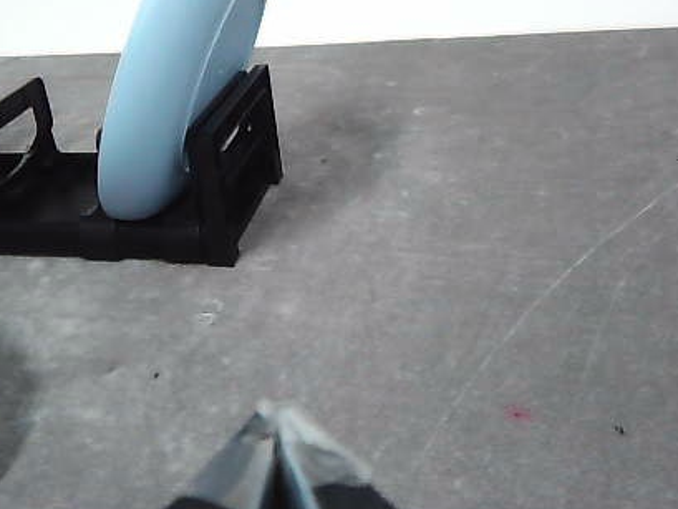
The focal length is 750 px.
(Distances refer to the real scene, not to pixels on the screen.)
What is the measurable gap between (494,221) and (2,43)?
640mm

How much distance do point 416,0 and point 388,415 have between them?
20.74 inches

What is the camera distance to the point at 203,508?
0.297 ft

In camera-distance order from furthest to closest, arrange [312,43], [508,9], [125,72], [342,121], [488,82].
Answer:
[312,43] → [508,9] → [488,82] → [342,121] → [125,72]

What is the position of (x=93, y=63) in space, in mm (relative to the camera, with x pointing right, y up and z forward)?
(-259, 202, 782)

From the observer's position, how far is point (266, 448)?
11.1 centimetres

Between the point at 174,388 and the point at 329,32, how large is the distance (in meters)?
0.519

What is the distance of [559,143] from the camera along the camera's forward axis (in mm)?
518

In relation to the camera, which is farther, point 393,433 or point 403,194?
point 403,194

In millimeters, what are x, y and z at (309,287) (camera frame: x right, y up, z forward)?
(-16, -18, 393)

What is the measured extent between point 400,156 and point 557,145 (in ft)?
0.340

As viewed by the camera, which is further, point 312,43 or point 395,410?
point 312,43

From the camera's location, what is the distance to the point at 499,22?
0.731 metres

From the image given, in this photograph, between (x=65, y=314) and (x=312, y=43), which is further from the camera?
(x=312, y=43)

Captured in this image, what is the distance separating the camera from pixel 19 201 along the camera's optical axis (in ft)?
1.581

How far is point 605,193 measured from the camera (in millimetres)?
454

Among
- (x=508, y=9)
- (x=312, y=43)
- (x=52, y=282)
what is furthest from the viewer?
(x=312, y=43)

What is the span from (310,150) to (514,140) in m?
0.142

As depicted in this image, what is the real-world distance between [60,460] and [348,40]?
0.575 metres

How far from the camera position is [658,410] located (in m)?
0.301

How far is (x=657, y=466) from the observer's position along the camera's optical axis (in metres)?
0.278

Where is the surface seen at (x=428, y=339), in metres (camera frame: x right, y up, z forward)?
(0.041, -0.039, 0.349)

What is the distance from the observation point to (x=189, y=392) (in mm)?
328
